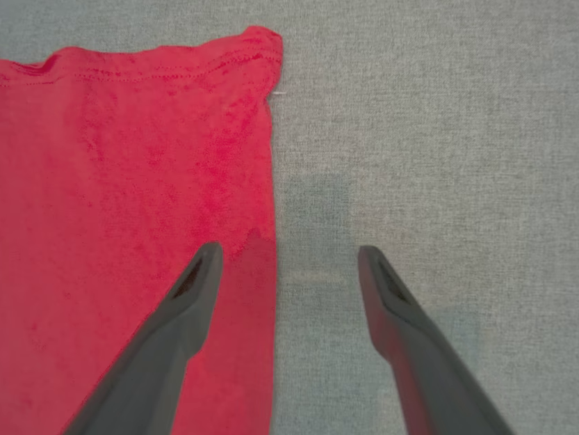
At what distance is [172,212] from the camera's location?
0.583ft

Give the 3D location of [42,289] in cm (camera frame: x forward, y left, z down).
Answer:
(17.8, 13.6, 4.0)

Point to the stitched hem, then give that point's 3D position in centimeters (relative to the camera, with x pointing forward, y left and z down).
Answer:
[95, 69], at (18.1, 10.7, -8.1)

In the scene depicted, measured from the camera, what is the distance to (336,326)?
175 millimetres

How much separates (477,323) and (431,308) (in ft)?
0.08

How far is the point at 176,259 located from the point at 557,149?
0.20m

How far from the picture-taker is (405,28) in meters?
0.18

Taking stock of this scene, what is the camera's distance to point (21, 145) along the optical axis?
0.593ft

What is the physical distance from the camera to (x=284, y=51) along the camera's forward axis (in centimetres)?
18.1

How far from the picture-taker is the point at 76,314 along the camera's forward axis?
17.8 centimetres

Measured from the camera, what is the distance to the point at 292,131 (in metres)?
0.18

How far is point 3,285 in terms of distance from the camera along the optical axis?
179mm

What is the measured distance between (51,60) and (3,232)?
0.10 meters

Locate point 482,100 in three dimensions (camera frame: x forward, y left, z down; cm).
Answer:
(17.7, -9.9, -6.0)

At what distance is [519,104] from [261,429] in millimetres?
216
